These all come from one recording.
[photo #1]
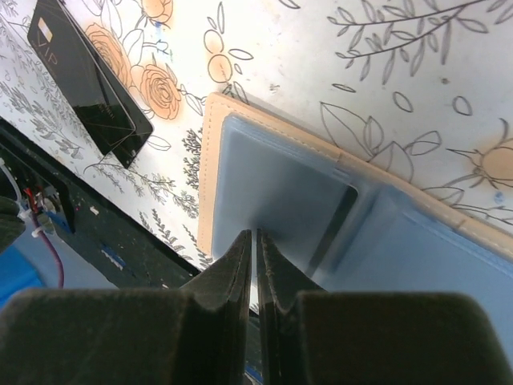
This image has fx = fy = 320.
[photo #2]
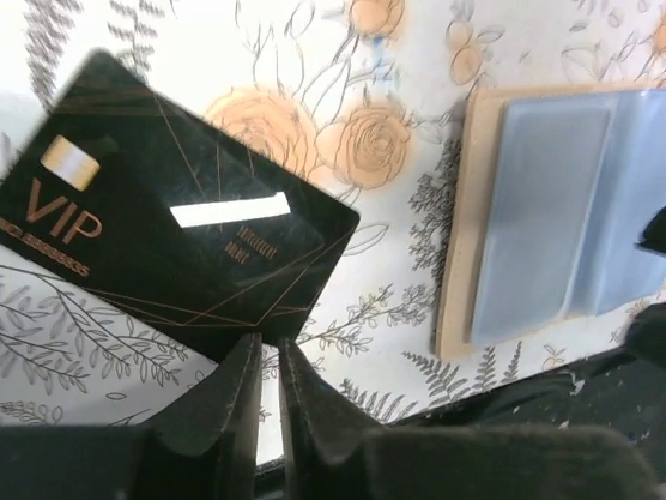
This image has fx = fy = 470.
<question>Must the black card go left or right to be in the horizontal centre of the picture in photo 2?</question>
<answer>Right</answer>
